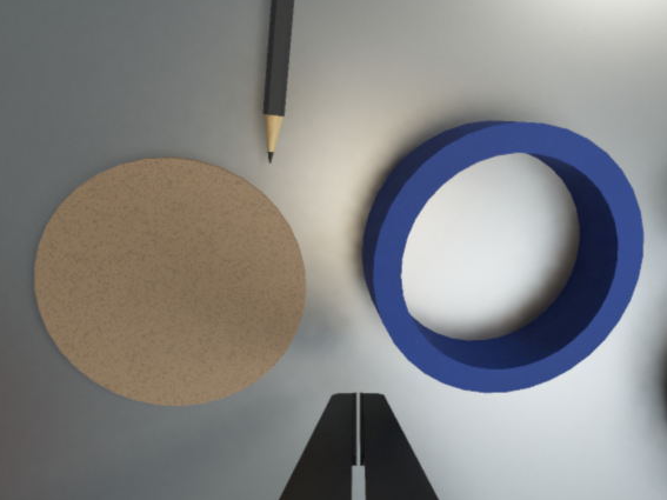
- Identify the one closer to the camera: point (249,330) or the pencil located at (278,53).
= pencil located at (278,53)
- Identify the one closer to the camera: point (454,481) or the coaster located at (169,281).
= coaster located at (169,281)
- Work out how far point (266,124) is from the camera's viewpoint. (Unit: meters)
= 0.170
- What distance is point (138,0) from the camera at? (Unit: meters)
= 0.162
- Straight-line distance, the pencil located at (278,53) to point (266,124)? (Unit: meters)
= 0.022
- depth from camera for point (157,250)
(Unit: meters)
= 0.179
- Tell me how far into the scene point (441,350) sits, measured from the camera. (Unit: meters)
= 0.182
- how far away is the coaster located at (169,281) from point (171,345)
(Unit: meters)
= 0.024
